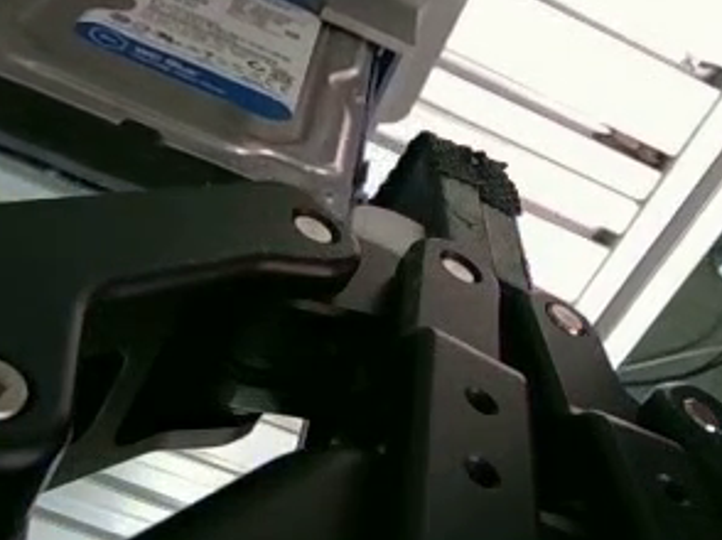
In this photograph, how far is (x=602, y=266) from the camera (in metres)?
0.417

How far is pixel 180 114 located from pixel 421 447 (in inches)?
6.53

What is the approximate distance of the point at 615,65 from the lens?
0.367 metres

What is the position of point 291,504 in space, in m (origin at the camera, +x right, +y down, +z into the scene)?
(-0.006, 0.019, 0.081)

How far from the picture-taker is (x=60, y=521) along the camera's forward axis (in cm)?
52.5

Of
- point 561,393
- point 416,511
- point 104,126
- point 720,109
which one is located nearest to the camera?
point 416,511

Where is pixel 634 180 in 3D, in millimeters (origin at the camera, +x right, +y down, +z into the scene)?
(111, -36, 393)

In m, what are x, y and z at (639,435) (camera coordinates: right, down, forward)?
(0.029, 0.017, 0.100)

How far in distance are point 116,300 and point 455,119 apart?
1.010ft

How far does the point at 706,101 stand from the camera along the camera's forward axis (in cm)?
37.2

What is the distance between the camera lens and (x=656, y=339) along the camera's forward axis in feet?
4.804

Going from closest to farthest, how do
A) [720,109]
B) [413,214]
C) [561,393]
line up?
[561,393] < [413,214] < [720,109]

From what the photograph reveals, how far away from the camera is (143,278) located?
0.302 ft

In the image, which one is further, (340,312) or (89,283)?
(340,312)

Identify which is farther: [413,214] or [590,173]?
[590,173]

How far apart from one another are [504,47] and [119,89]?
181 mm

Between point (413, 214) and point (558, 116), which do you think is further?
point (558, 116)

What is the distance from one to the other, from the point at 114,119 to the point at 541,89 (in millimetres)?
201

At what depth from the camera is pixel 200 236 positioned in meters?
0.101

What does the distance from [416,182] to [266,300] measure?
57 millimetres

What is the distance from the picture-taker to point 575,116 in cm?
38.1

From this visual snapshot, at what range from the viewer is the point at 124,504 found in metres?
0.515
